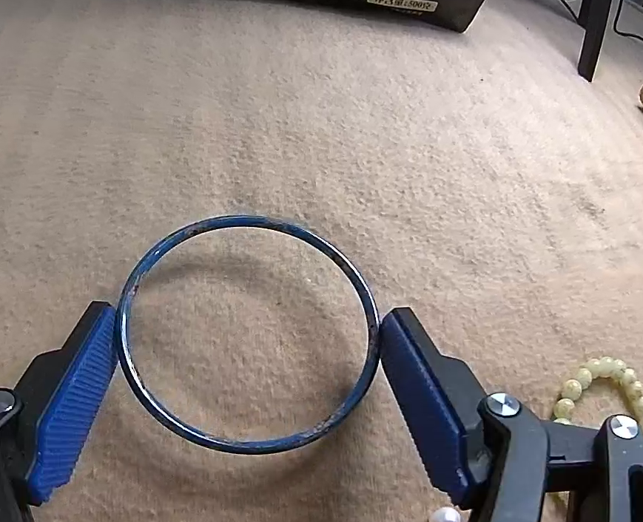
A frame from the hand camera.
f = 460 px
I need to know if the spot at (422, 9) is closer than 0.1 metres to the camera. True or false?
false
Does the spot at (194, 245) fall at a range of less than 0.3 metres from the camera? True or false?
true
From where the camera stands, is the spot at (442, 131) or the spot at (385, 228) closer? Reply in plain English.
The spot at (442, 131) and the spot at (385, 228) differ in depth, and the closer of them is the spot at (385, 228).
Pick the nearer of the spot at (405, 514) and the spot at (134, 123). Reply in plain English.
In the comparison between the spot at (405, 514) and the spot at (134, 123), the closer to the camera is the spot at (405, 514).
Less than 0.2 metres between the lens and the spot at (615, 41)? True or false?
false
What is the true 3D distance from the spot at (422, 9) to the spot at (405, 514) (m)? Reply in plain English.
The distance from the spot at (422, 9) to the spot at (405, 514) is 0.261 metres.
